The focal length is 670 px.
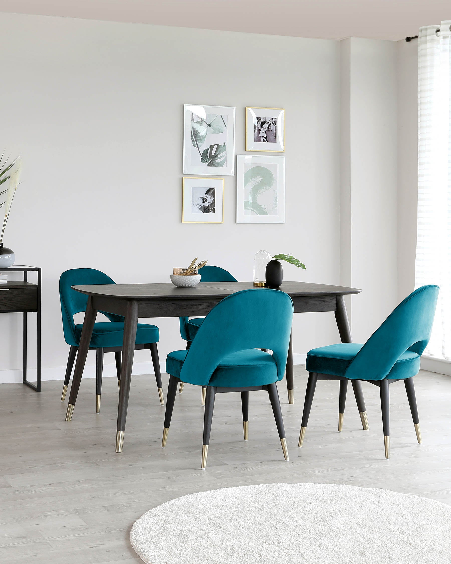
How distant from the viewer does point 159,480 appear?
276 cm

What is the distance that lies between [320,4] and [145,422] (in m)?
3.04

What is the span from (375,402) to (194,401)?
1.16m

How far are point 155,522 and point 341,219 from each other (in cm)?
388

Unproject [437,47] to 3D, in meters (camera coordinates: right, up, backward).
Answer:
(1.59, 1.76, -5.01)

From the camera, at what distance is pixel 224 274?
480 centimetres

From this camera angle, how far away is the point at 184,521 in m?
2.28

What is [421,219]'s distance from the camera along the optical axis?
519 cm

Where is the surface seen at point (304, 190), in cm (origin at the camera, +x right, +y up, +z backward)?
(66, 77, -558)

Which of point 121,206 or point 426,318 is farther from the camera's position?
point 121,206

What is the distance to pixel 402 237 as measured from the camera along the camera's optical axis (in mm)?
5719

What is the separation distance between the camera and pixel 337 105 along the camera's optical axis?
5.66m

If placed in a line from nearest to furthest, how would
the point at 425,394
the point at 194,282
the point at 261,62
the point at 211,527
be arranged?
the point at 211,527
the point at 194,282
the point at 425,394
the point at 261,62

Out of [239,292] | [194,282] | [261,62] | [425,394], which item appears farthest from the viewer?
[261,62]

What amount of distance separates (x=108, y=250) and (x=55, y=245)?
391mm

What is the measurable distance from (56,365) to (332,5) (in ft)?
10.7

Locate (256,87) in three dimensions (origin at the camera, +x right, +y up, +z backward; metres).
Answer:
(0.25, 1.57, -5.38)

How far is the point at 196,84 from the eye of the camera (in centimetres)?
520

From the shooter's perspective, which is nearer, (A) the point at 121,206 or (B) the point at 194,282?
(B) the point at 194,282

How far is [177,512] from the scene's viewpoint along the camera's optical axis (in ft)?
7.74

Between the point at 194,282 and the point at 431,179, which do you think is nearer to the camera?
the point at 194,282

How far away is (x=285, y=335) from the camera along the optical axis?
3.02 m

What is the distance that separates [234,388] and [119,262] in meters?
2.37
